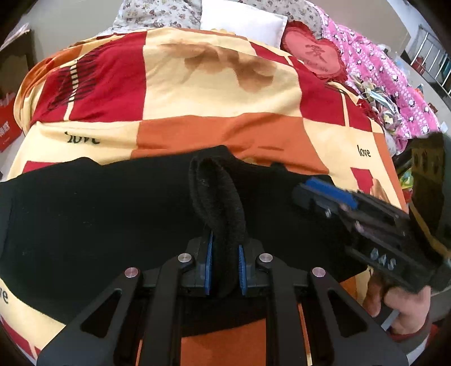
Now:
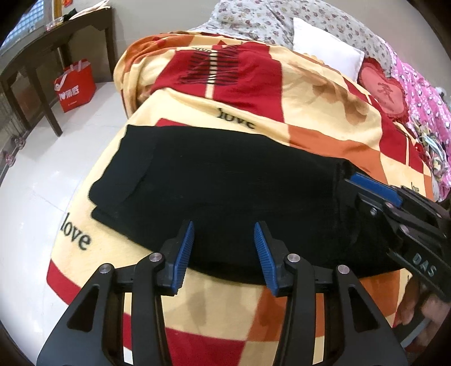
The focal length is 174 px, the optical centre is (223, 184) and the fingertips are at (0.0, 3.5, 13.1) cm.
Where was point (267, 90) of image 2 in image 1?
[129, 85]
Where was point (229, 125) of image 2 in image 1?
[76, 148]
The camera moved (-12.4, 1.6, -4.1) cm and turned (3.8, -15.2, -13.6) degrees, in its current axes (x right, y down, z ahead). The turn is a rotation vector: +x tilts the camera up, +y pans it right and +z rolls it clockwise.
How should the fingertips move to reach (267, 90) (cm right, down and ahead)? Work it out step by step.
In image 1: (129, 85)
Lens distortion: too large to triangulate
Depth by eye ≈ 26.8 cm
Right of the camera ≈ 7.9 cm
Down from the camera ≈ -16.6 cm
From the fingertips = (right, down, depth) - fingertips = (7.9, -16.6, 26.8) - (0.0, 3.5, 13.1) = (7.9, -20.1, 13.7) cm
Between the fingers? no
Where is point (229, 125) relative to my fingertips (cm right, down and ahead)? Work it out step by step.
In image 1: (76, 148)
Lens distortion: too large to triangulate
Depth by eye ≈ 23.0 cm
Right of the camera ≈ 0.9 cm
Down from the camera ≈ -8.1 cm
From the fingertips = (right, down, depth) - fingertips = (0.9, -8.1, 23.0) - (0.0, 3.5, 13.1) = (0.9, -11.6, 9.9) cm
Between the fingers? no
